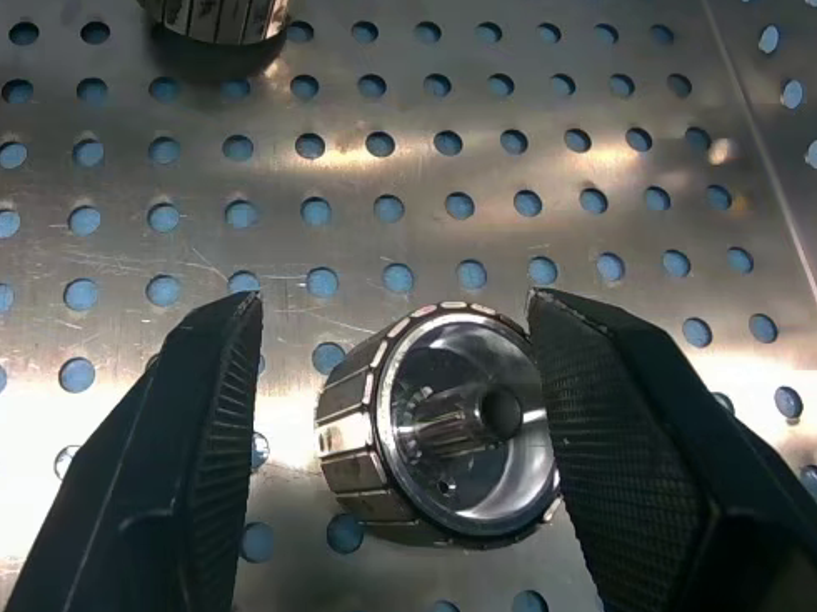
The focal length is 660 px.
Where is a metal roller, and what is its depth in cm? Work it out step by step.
Position in the image: (442, 419)
Endpoints: (410, 315), (452, 538)
Apparent size = √((452 − 410)² + (538 − 315)²) = 227 px
Actual size ≈ 3.7 cm
Distance = focal length × actual size / apparent size = 660 × 3.7 / 227 = 10.8 cm
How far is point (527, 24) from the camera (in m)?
0.192
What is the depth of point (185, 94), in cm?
16.4
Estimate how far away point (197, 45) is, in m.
0.171
